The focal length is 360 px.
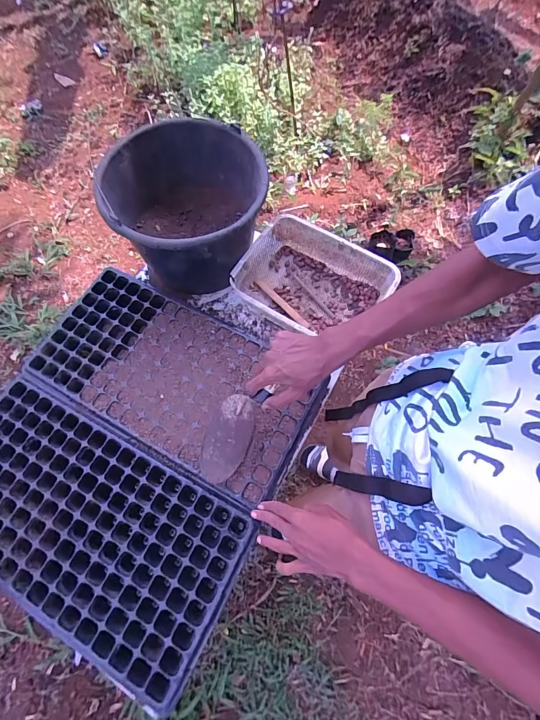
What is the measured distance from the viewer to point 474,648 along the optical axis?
34.6 cm

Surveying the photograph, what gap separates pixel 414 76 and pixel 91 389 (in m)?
2.48

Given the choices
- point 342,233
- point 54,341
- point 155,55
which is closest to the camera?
point 54,341

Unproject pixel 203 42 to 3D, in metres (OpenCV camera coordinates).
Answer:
(-0.388, -1.826, 1.967)

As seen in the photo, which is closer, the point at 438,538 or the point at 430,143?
the point at 438,538

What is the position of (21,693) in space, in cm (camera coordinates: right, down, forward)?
(-71.8, 95.8, 104.8)

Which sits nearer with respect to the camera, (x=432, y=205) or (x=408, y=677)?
(x=408, y=677)

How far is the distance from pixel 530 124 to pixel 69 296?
2.35 m

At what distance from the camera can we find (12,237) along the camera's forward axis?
1690 mm

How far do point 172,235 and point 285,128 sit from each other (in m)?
1.33

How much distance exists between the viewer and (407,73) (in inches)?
81.26

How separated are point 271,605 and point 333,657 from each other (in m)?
0.24

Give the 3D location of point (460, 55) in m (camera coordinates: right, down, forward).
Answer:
(1.036, -1.667, 1.940)

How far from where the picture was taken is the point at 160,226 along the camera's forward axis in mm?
757

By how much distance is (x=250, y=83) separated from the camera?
5.725 ft

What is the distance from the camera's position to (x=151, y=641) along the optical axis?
541 mm

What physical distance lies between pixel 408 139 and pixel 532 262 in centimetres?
211.8

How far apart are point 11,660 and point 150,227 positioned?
1311 mm

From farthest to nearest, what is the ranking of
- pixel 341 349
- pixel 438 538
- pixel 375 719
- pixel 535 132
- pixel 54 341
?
pixel 535 132
pixel 375 719
pixel 54 341
pixel 341 349
pixel 438 538

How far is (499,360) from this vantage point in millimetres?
347

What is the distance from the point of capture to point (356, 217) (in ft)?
5.44

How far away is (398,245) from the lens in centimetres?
144.2

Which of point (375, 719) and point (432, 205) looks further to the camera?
point (432, 205)
